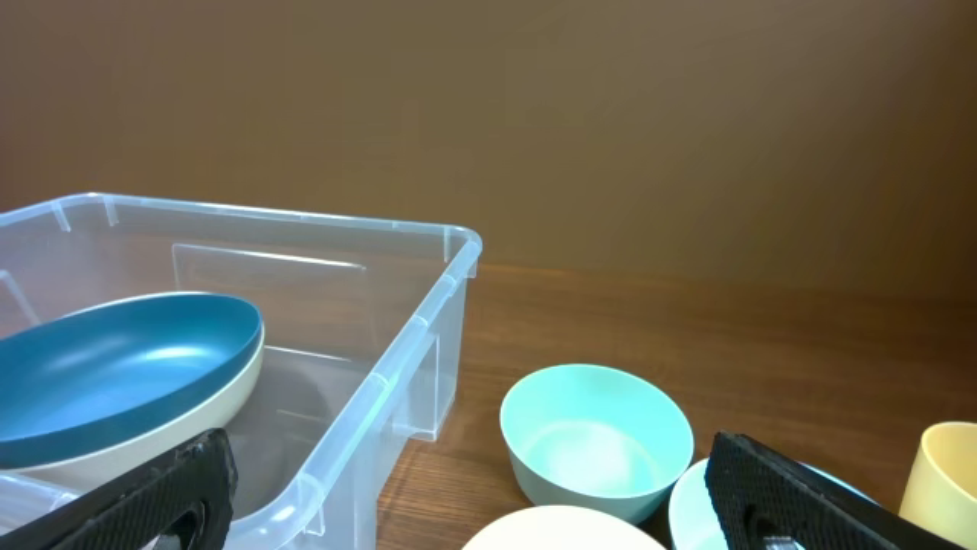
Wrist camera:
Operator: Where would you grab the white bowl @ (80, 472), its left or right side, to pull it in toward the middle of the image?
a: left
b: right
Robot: b
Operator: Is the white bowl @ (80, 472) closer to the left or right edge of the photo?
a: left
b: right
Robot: a
